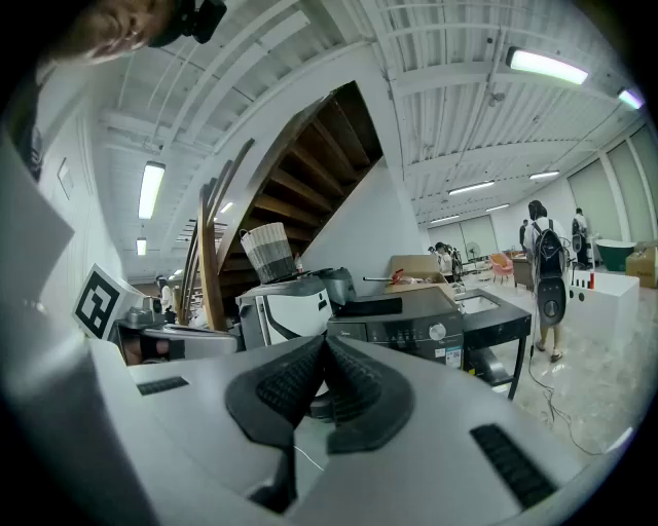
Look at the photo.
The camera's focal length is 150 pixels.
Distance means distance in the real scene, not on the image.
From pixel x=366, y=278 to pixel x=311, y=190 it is 3.9 ft.
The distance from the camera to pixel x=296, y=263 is 4.5 ft.
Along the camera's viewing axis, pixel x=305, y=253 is 8.1 ft out.
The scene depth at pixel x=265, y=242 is 3.7 ft.
